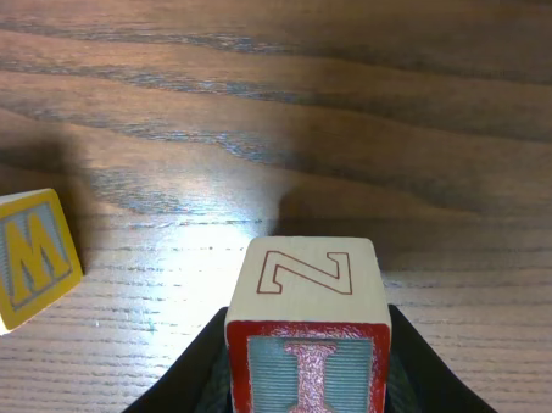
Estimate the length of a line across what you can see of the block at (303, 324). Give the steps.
Real span ≈ 2.9 cm
Edges: (224, 324), (390, 324)
Span in the image = 390 − 224 = 166 px
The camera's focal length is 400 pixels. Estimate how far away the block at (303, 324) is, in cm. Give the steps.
Distance = focal length × real span ÷ span in the image = 400 × 2.9 ÷ 166 = 7.0 cm
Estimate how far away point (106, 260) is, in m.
0.118
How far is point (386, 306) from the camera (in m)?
0.073
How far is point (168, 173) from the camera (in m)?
0.110
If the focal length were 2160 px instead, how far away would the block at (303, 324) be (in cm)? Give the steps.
Distance = focal length × real span ÷ span in the image = 2160 × 2.9 ÷ 166 = 37.7 cm
